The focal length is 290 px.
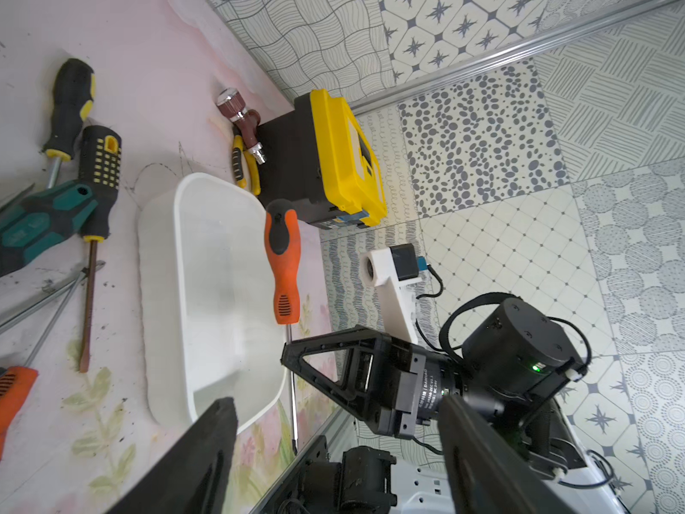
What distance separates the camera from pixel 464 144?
0.746m

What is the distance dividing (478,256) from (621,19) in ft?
1.921

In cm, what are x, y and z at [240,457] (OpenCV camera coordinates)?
(-12.9, 23.8, 36.9)

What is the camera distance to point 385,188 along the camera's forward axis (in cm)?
80.4

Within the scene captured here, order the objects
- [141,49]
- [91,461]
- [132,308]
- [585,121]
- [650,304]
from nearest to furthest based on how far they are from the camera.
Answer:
[91,461] < [132,308] < [141,49] < [650,304] < [585,121]

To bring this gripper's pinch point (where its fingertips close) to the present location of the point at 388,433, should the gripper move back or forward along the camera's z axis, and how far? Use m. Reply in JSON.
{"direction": "forward", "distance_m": 0.123}

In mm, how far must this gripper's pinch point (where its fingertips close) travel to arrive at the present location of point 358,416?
158

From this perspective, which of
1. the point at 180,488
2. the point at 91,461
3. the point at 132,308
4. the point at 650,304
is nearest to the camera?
the point at 180,488

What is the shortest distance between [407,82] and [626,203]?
1.869ft

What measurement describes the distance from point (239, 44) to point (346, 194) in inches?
14.10

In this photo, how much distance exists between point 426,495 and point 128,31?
0.657 metres

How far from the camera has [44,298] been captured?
0.207 meters

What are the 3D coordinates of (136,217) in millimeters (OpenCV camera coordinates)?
(-207, -37, 285)

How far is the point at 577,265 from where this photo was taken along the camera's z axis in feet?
2.114

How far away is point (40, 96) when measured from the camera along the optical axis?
22.3 centimetres

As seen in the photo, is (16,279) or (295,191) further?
(295,191)

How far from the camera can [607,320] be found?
62.1cm

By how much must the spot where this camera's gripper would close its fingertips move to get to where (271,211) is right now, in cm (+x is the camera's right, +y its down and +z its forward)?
(-5.5, -8.3, 13.4)

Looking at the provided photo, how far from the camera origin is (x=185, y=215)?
0.340m

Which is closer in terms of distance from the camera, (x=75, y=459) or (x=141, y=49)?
(x=75, y=459)

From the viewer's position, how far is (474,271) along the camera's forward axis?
71.2 cm

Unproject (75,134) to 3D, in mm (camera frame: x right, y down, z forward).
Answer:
(-217, -94, 229)

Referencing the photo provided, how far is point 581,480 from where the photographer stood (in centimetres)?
28.0

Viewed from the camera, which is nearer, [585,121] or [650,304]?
[650,304]

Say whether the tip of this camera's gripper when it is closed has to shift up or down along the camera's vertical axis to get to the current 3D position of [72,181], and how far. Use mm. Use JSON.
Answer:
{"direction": "up", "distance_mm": 101}

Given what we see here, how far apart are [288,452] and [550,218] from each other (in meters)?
0.708

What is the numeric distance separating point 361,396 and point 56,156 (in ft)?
0.993
